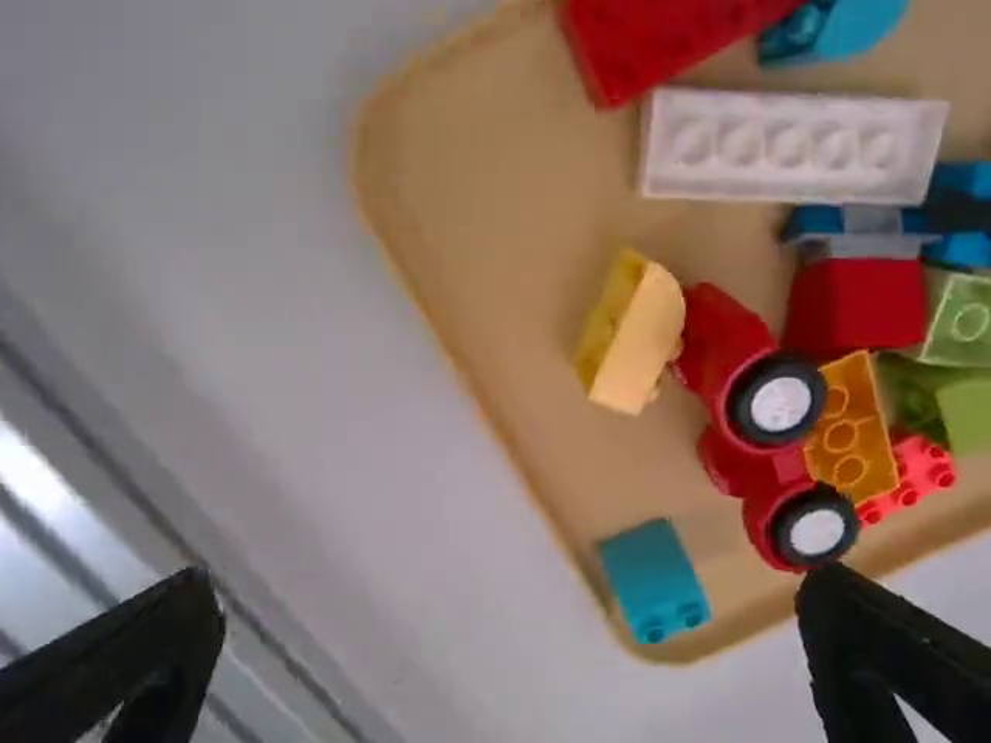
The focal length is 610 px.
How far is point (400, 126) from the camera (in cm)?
19.7
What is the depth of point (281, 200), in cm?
20.4
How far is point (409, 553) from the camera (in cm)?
25.7
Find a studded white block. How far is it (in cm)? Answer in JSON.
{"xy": [790, 147], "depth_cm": 19.8}
